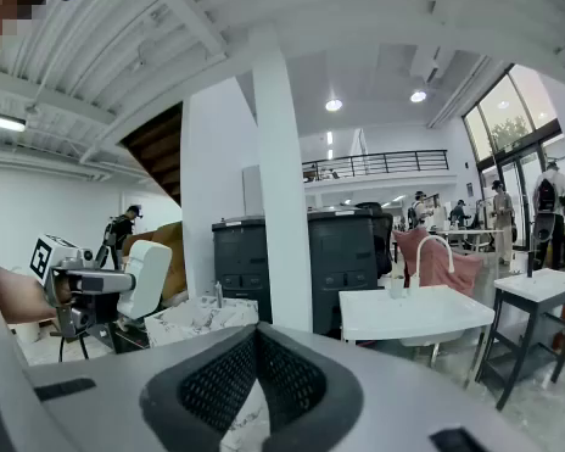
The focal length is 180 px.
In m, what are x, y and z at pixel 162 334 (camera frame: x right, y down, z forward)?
(-0.547, 0.508, 0.668)

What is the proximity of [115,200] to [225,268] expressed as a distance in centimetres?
336.0

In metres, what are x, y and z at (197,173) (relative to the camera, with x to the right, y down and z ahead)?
(-0.762, -0.485, 1.533)

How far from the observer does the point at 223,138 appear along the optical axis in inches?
80.30

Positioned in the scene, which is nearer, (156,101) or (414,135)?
(156,101)

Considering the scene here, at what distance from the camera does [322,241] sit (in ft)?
4.058

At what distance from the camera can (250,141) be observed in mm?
2948

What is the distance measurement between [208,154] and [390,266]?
7.442 feet

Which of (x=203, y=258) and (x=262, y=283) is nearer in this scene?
(x=262, y=283)

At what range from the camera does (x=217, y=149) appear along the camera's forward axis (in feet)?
6.193

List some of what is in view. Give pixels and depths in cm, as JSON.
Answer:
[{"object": "dish", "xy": [143, 274], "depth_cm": 20.8}, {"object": "sink", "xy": [417, 311], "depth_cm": 79.0}]

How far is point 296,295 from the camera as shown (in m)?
0.968

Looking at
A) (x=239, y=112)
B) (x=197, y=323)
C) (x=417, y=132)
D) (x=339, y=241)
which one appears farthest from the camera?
(x=417, y=132)

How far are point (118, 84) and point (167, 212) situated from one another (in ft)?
11.371

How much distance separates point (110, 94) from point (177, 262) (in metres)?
2.012

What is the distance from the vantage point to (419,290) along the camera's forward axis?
36.00 inches

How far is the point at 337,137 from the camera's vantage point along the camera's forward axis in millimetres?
6649

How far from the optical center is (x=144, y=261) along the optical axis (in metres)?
0.208
